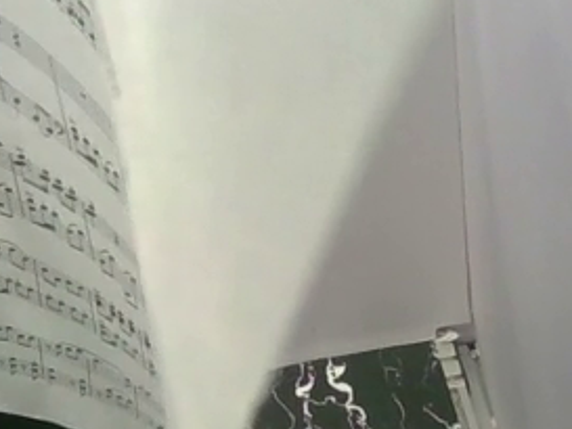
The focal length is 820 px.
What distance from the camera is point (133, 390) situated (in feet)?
0.908

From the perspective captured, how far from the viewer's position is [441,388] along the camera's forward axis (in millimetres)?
920

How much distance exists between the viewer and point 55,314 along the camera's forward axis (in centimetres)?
26.1

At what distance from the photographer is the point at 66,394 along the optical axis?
287 mm

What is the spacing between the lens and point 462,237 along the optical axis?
909 millimetres

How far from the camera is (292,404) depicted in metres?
0.935

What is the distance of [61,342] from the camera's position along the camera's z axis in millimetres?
269

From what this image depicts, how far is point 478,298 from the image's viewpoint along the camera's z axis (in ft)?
2.950

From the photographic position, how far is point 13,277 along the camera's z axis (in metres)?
0.254
